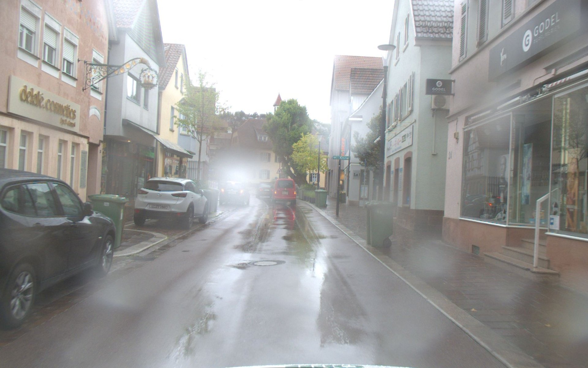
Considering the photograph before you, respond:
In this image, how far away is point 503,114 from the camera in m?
10.2

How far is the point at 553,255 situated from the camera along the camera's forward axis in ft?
26.0

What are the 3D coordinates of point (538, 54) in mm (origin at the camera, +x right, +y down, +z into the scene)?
(4258, -2145, 8784)

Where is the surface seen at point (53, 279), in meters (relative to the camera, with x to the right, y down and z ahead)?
(-2.78, 1.06, 5.61)

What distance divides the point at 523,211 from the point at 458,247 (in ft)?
9.43

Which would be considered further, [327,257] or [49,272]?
[327,257]

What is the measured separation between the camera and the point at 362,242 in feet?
43.3

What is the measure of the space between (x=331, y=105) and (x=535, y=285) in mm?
57037

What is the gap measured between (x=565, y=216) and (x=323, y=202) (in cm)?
2610

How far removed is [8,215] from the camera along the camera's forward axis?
4.65 meters

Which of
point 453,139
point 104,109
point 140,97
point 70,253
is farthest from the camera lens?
point 140,97

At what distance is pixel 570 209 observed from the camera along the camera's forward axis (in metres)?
9.45

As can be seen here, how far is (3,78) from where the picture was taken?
44.7ft

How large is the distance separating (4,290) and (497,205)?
1005 cm

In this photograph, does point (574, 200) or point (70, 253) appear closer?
point (70, 253)

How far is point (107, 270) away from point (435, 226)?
1227 cm

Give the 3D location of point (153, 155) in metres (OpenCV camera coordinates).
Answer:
(-8.56, -1.45, 29.22)

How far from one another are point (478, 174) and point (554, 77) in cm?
445

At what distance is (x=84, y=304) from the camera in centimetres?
606

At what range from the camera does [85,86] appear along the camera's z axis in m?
19.4

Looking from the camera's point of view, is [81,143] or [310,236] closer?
[81,143]

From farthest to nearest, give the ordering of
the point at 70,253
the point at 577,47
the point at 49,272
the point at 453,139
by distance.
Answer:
the point at 453,139, the point at 577,47, the point at 70,253, the point at 49,272

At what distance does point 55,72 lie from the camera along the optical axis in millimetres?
16722
